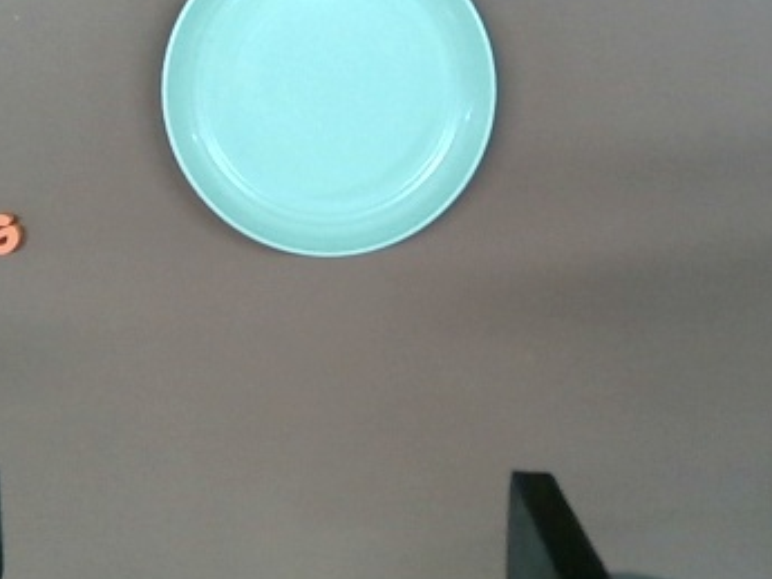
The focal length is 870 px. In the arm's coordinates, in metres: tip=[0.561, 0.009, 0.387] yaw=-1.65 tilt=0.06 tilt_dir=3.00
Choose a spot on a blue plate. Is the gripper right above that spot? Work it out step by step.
Blue plate: pixel (330, 81)
Going straight down, the gripper lands at: (297, 163)
Offset right in the picture ≈ 0.020 m
Offset up in the picture ≈ 0.052 m
Picture right, in the arm's axes = (cos(yaw), sin(yaw)) = (cos(-1.65), sin(-1.65)) = (-0.079, -0.997)
Picture up, in the arm's axes = (-sin(yaw), cos(yaw)) = (0.997, -0.079)
Move = offset right · picture right + offset up · picture up = 0.020 · (-0.079, -0.997) + 0.052 · (0.997, -0.079) = (0.050, -0.024) m
New position = tip + move = (0.561, 0.009) + (0.050, -0.024) = (0.611, -0.015) m
Distance to move = √(0.050² + (-0.024)²) = 0.055 m
Lined up (within 0.02 m)? 0.055 ≥ 0.02, so no
